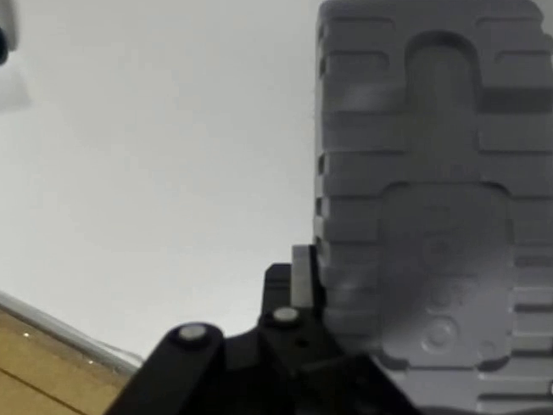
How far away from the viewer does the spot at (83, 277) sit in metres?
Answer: 0.233 m.
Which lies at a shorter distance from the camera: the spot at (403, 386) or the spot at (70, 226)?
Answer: The spot at (403, 386).
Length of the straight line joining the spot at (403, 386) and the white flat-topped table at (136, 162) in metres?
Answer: 0.124 m.
